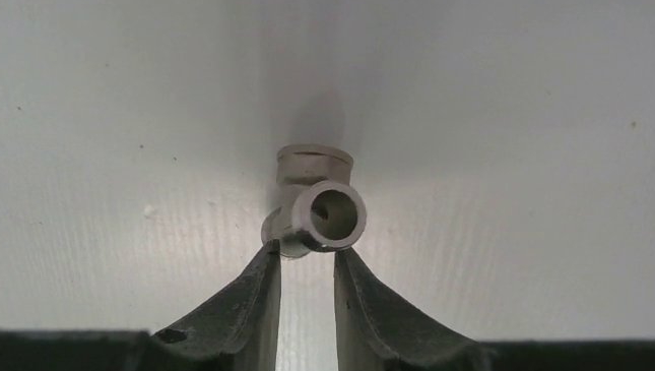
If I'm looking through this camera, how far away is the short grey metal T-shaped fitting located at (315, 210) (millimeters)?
135mm
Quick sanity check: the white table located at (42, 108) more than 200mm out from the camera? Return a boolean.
false
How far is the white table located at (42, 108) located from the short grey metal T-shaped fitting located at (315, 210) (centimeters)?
10.3cm
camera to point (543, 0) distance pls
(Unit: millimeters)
141mm
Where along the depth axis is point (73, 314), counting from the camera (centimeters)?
18.7cm
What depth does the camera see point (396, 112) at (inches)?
6.1in
